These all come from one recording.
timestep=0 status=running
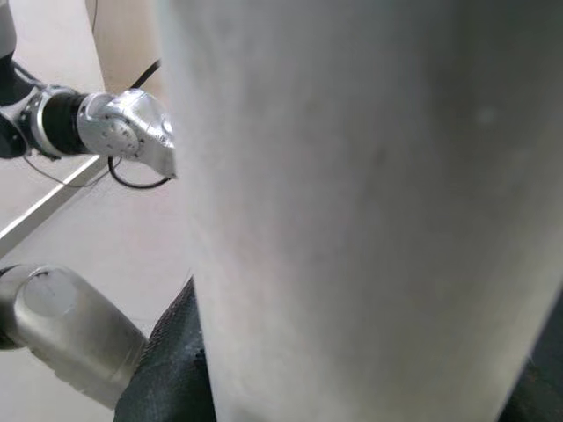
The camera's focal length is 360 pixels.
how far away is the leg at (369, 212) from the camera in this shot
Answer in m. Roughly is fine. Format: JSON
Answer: {"result_m": 0.04}
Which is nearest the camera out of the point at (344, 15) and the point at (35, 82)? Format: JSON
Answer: {"result": "point at (344, 15)"}
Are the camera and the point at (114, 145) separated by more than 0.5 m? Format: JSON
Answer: {"result": false}
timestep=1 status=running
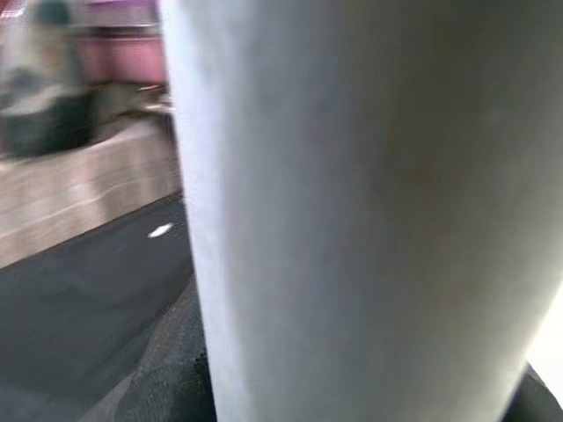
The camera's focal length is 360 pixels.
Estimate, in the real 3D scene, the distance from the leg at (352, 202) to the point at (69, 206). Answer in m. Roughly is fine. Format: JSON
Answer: {"result_m": 0.74}
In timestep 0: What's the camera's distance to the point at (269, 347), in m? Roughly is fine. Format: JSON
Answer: {"result_m": 0.06}
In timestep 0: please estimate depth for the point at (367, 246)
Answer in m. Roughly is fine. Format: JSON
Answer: {"result_m": 0.05}
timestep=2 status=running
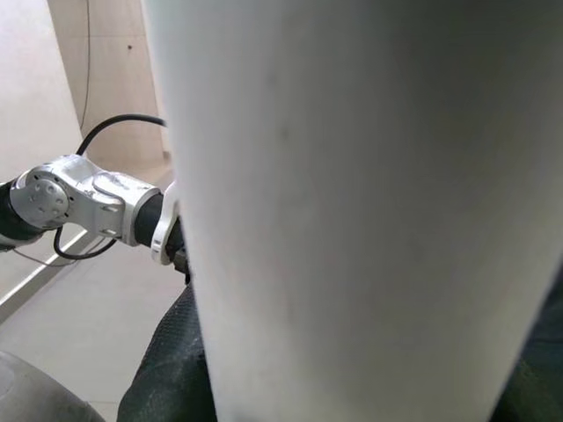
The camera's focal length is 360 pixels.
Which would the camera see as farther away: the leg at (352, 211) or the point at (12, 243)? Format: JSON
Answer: {"result": "point at (12, 243)"}
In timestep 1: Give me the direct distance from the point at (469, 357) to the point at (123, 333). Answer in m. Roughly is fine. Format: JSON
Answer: {"result_m": 0.26}
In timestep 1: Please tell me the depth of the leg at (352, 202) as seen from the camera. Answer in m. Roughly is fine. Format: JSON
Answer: {"result_m": 0.04}
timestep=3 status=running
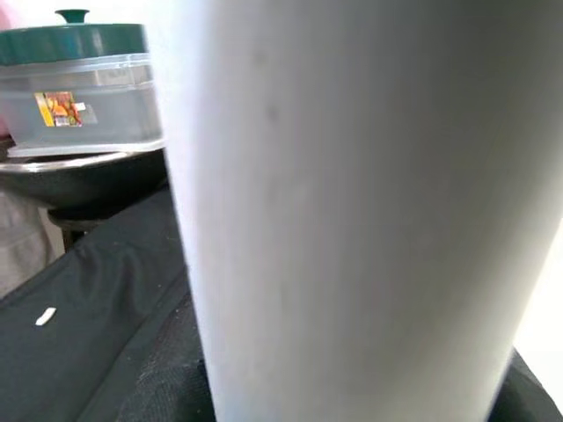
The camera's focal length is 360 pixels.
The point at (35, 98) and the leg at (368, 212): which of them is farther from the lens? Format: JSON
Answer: {"result": "point at (35, 98)"}
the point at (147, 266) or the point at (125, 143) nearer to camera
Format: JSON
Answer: {"result": "point at (147, 266)"}
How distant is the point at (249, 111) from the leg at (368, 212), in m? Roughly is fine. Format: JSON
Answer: {"result_m": 0.02}
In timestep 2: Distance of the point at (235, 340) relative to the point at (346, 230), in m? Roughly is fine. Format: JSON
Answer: {"result_m": 0.03}
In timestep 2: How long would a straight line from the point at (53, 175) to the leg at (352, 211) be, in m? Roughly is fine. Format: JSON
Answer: {"result_m": 0.30}
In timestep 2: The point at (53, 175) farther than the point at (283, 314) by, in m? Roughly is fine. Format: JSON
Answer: {"result_m": 0.22}
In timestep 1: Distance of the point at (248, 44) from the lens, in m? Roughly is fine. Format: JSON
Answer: {"result_m": 0.04}
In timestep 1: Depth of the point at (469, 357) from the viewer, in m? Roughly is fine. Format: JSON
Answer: {"result_m": 0.05}
